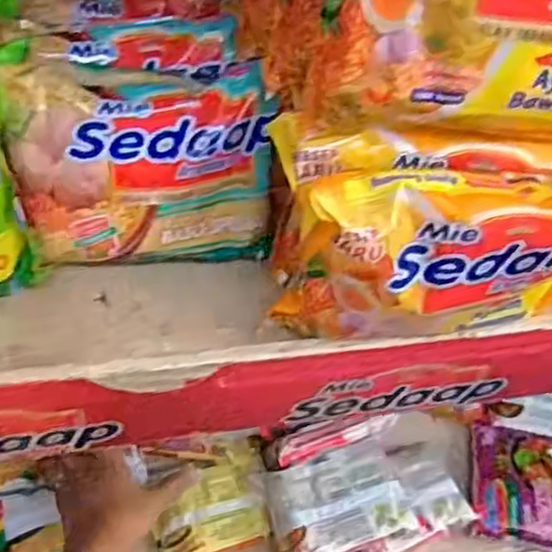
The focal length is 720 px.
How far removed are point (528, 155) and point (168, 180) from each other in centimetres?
16.3

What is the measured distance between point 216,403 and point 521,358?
0.547 ft

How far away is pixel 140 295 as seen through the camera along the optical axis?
14.66 inches

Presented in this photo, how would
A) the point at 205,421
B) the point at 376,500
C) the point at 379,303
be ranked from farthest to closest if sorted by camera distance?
the point at 376,500
the point at 205,421
the point at 379,303

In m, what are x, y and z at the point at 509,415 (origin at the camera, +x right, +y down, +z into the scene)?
(0.258, 0.155, 0.810)

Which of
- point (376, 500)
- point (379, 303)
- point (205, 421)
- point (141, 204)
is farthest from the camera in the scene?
point (376, 500)

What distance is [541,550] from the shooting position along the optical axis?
0.71 m

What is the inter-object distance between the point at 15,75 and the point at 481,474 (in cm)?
62.2

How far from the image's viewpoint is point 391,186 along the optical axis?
0.29 meters

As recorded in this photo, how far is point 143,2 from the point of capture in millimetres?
386

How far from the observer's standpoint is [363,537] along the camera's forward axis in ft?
2.12

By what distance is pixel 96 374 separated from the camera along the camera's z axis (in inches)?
12.58

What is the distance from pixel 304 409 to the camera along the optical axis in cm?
38.0

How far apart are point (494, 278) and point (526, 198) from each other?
0.121ft

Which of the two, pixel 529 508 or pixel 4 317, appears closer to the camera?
pixel 4 317

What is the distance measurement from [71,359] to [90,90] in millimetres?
123

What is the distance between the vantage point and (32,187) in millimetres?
328

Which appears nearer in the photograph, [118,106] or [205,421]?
[118,106]

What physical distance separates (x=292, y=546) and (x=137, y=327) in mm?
381

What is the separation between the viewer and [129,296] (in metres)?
0.37

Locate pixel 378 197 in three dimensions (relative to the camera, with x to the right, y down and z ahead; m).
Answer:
(0.040, -0.031, 0.290)

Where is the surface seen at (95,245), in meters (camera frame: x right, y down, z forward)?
(-0.089, -0.015, 0.353)

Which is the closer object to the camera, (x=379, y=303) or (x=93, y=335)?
(x=379, y=303)
